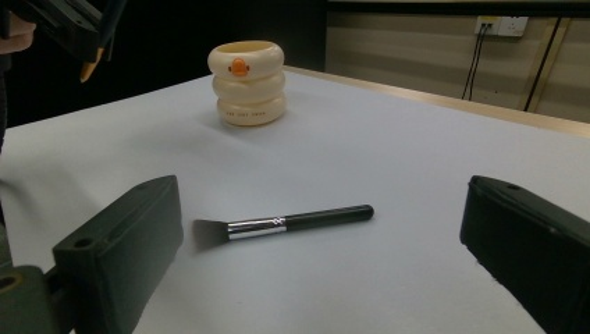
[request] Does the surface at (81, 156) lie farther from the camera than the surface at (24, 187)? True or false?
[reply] true
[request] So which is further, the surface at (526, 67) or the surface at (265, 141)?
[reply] the surface at (526, 67)
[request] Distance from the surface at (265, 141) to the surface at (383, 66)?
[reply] 138.5 cm
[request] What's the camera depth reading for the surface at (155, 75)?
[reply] 86.8 cm
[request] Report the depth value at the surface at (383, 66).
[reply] 157.0 cm
